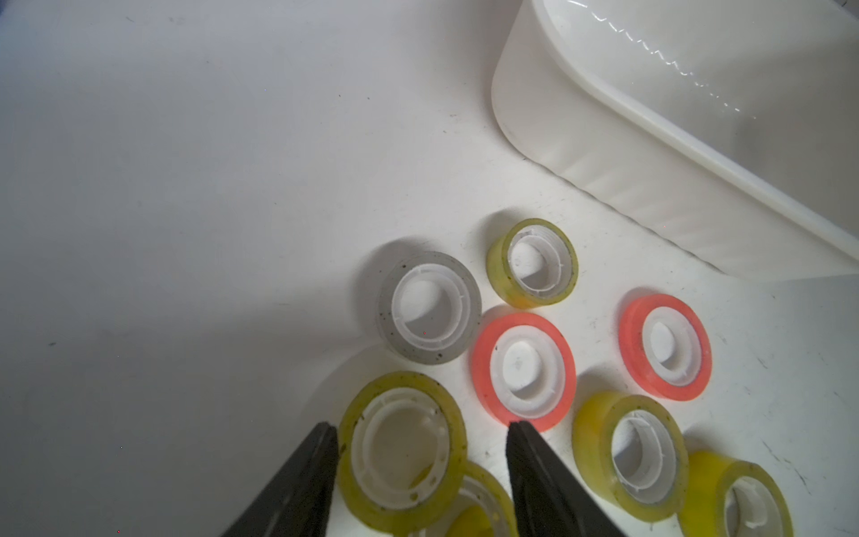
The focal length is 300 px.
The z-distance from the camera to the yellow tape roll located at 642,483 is 14.2 cm.
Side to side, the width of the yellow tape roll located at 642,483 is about 5.3 cm.
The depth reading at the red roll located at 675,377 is 16.6 cm.
